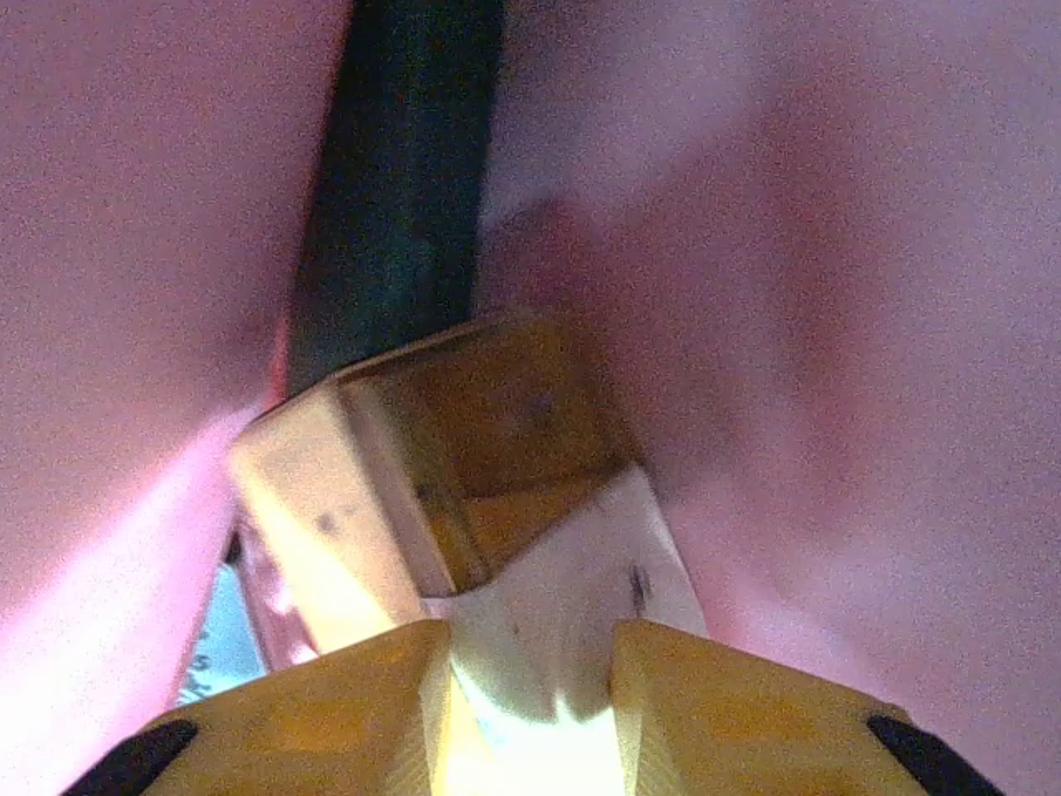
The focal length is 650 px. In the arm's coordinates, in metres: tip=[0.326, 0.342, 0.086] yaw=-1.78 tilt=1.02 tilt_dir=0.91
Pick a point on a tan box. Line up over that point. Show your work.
Tan box: at (483, 450)
Where the gripper would land: (535, 651)
Offset right in the image ~ -0.007 m
Offset up in the image ~ 0.028 m
Image right, in the arm's axes = (cos(yaw), sin(yaw)) = (cos(-1.78), sin(-1.78)) = (-0.208, -0.978)
Image up, in the arm's axes = (-sin(yaw), cos(yaw)) = (0.978, -0.208)
Move = offset right * image right + offset up * image up = -0.007 * (-0.208, -0.978) + 0.028 * (0.978, -0.208) = (0.029, 0.001) m
New position = tip + move = (0.326, 0.342) + (0.029, 0.001) = (0.355, 0.343) m
Distance to move = sqrt(0.029**2 + 0.001**2) = 0.029 m
Lined up to begin with (within 0.02 m)? 0.029 >= 0.02, so no
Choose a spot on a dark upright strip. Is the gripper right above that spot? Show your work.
Dark upright strip: at (400, 184)
Where the gripper would land: (535, 651)
Offset right in the image ~ -0.030 m
Offset up in the image ~ 0.070 m
Image right, in the arm's axes = (cos(yaw), sin(yaw)) = (cos(-1.78), sin(-1.78)) = (-0.208, -0.978)
Image up, in the arm's axes = (-sin(yaw), cos(yaw)) = (0.978, -0.208)
Move = offset right * image right + offset up * image up = -0.030 * (-0.208, -0.978) + 0.070 * (0.978, -0.208) = (0.075, 0.015) m
New position = tip + move = (0.326, 0.342) + (0.075, 0.015) = (0.401, 0.357) m
Distance to move = sqrt(0.075**2 + 0.015**2) = 0.076 m
Lined up (within 0.02 m)? 0.076 >= 0.02, so no
